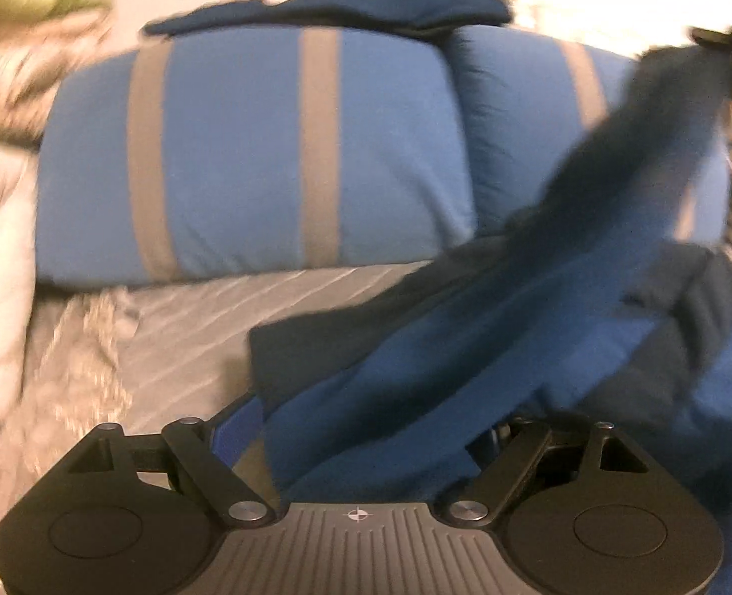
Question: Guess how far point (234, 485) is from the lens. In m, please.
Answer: ~0.065 meters

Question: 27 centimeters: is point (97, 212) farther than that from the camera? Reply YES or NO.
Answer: YES

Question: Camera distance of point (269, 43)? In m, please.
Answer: ~0.362 meters

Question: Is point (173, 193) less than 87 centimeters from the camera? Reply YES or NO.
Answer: YES

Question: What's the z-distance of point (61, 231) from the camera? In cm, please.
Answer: ~33.6 centimeters

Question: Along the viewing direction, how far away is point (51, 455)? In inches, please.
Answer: ~7.7 inches

